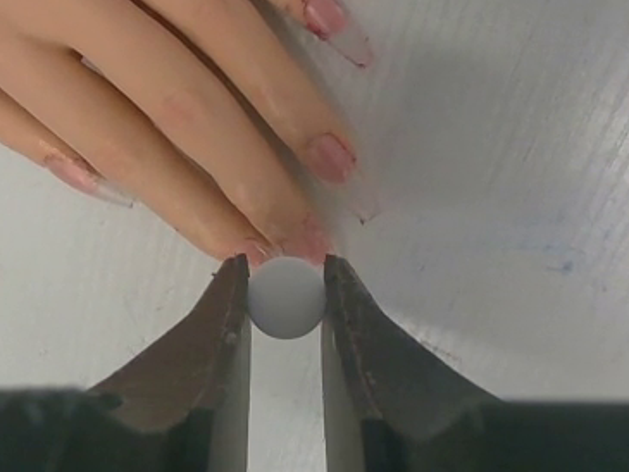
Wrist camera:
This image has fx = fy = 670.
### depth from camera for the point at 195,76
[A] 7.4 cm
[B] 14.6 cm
[B] 14.6 cm

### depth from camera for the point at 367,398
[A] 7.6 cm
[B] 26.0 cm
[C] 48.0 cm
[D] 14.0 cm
[A] 7.6 cm

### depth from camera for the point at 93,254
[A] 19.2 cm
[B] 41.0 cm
[A] 19.2 cm

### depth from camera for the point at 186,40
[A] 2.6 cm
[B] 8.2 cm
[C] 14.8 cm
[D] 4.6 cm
[C] 14.8 cm

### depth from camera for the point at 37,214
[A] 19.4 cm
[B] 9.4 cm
[A] 19.4 cm

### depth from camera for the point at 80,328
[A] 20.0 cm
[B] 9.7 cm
[A] 20.0 cm

